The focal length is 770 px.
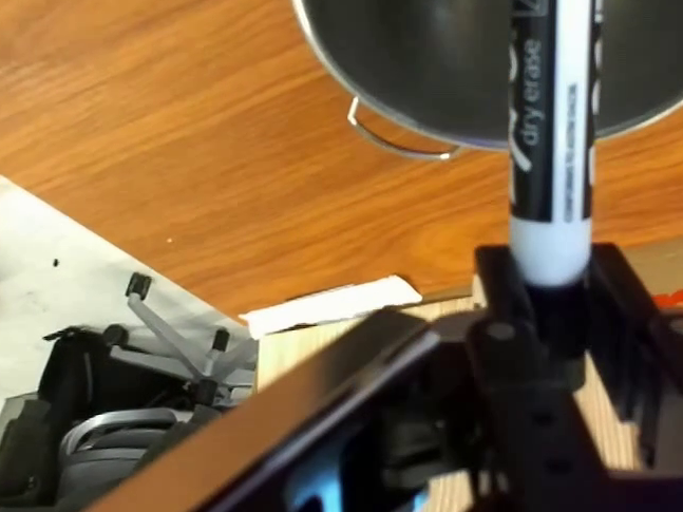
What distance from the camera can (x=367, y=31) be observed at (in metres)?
0.19

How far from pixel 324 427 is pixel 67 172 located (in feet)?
0.96

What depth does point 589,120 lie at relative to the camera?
0.14m

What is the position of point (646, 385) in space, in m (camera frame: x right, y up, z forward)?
(0.050, -0.021, 0.123)

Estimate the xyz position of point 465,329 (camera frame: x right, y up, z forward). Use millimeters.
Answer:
(21, -13, 133)

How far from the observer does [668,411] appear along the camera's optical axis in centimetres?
11.1

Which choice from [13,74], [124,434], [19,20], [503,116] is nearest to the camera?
[503,116]

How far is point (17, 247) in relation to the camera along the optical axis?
1.91 metres

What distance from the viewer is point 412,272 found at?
15.04 inches

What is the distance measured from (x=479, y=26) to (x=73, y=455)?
1.84m

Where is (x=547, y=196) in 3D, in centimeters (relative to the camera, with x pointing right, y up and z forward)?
(4.0, 1.1, 14.7)

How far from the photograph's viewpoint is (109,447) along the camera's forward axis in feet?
6.10

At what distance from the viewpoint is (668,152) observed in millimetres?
275

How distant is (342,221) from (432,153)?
7.0cm

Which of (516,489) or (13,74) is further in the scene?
(13,74)

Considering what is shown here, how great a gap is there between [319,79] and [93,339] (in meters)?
2.08

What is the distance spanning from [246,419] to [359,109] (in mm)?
199

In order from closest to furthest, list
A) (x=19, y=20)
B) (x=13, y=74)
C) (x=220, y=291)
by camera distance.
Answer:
(x=19, y=20)
(x=13, y=74)
(x=220, y=291)

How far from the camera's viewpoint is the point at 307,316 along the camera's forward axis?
1.436 feet

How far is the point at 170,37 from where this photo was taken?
278 millimetres

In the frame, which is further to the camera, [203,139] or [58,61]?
[203,139]

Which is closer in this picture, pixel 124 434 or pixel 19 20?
pixel 19 20

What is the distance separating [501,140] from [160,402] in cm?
209.6
